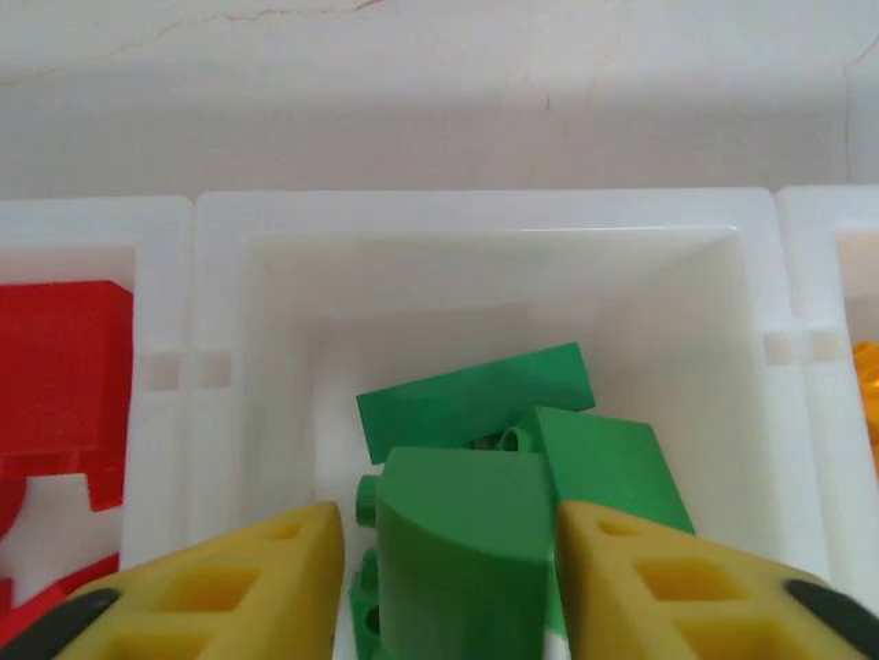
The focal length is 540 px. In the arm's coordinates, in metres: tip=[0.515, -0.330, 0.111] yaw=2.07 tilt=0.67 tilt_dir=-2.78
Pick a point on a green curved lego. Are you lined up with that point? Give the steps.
Green curved lego: at (467, 552)
Going straight down, the gripper lands at: (449, 530)
Offset right in the picture ≈ 0.003 m
Offset up in the picture ≈ -0.001 m
Picture right, in the arm's axes = (cos(yaw), sin(yaw)) = (cos(2.07), sin(2.07)) = (-0.479, 0.878)
Picture up, in the arm's axes = (-sin(yaw), cos(yaw)) = (-0.878, -0.479)
Move = offset right × picture right + offset up × picture up = 0.003 × (-0.479, 0.878) + (-0.001) × (-0.878, -0.479) = (-0.001, 0.003) m
New position = tip + move = (0.515, -0.330) + (-0.001, 0.003) = (0.514, -0.327) m
Distance to move = √((-0.001)² + 0.003²) = 0.003 m
Lined up (within 0.02 m)? 0.003 < 0.02, so yes
